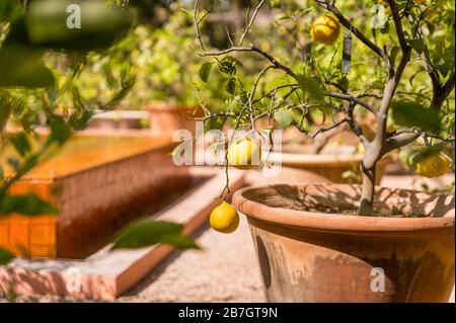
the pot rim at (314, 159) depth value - 3.96 metres
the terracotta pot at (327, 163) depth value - 3.95 metres
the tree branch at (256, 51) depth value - 2.37 metres
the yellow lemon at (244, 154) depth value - 2.16 metres
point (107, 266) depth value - 3.33 metres
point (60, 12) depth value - 1.36 metres
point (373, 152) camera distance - 2.60 metres
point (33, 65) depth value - 1.37 metres
